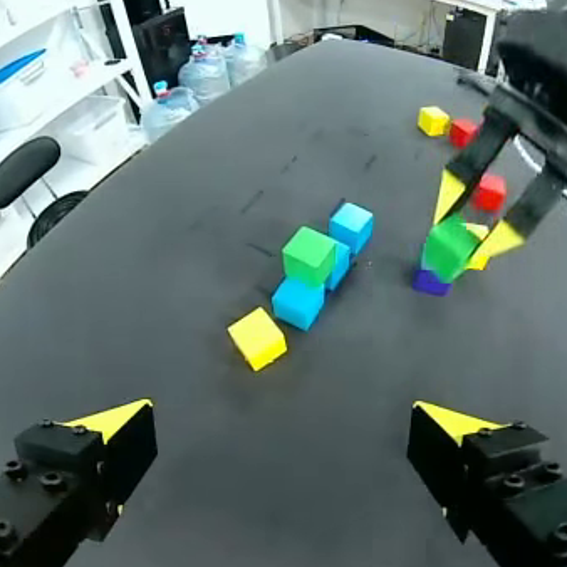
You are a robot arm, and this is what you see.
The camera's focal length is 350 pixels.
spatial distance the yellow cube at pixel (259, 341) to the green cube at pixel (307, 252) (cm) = 7.2
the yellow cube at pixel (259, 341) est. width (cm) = 3.1
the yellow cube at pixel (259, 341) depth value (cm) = 24.7
